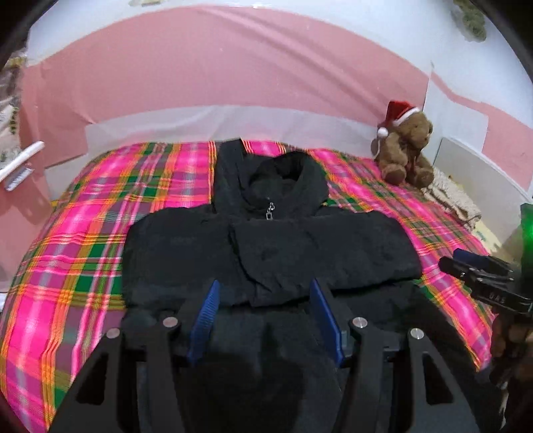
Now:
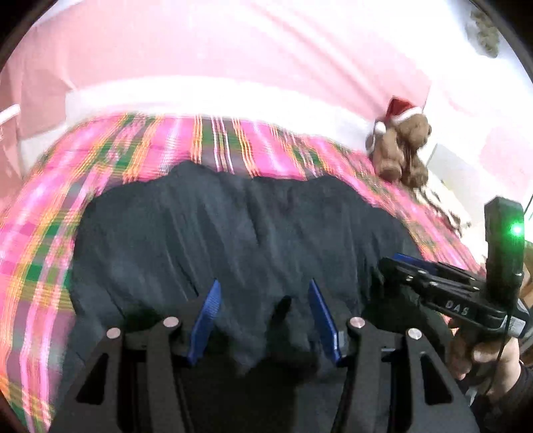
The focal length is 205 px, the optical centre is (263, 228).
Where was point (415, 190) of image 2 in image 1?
[423, 189]
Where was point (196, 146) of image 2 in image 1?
[213, 169]
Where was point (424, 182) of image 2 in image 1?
[430, 180]
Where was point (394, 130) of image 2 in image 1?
[395, 133]
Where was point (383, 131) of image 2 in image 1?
[386, 135]
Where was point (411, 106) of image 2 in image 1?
[410, 106]
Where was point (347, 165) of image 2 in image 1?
[352, 173]
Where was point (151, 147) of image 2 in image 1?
[173, 174]
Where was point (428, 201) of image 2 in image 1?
[436, 198]
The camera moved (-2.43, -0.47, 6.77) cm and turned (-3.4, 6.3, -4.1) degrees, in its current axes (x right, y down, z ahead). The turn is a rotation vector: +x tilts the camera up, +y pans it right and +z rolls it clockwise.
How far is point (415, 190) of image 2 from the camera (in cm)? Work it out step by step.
Match in image 1: (423, 189)
Lens distortion: too large to triangulate
Depth by eye ≈ 80.9 cm
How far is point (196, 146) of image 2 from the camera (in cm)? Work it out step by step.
Match in image 1: (213, 169)
Lens distortion: too large to triangulate
Depth by eye ≈ 47.3 cm
